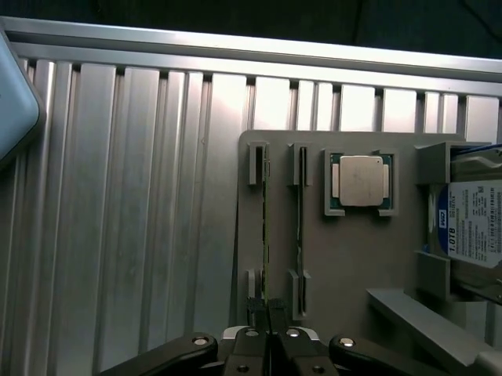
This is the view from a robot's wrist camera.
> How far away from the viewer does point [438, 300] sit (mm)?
274 millimetres
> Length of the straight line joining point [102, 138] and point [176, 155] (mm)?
68 millimetres
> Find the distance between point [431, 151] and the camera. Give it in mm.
259 millimetres
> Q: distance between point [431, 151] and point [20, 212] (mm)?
361 millimetres
